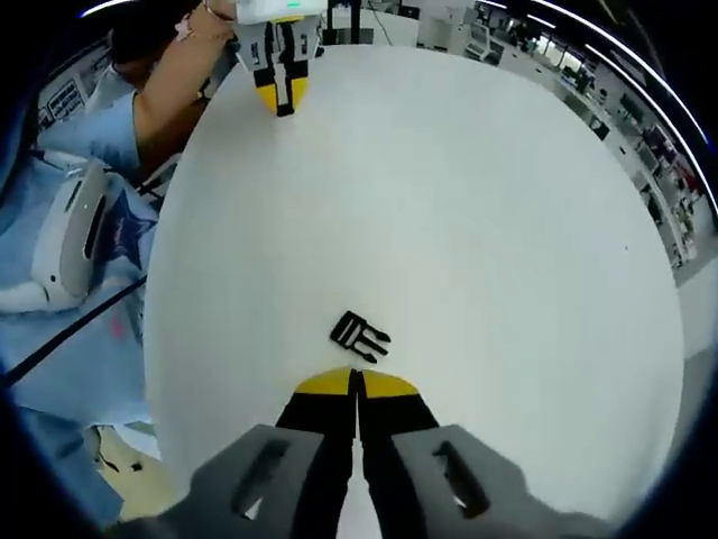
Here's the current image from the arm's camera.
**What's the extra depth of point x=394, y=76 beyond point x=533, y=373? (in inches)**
6.9 inches behind.

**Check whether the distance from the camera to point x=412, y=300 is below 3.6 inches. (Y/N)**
N.

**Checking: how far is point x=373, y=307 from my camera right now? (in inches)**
Around 5.6 inches.

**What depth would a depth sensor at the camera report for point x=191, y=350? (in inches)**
That's 4.8 inches.

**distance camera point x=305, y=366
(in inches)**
It's 5.0 inches away.

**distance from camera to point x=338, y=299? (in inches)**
Estimated at 5.6 inches.

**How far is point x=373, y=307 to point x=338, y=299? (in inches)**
Roughly 0.9 inches.

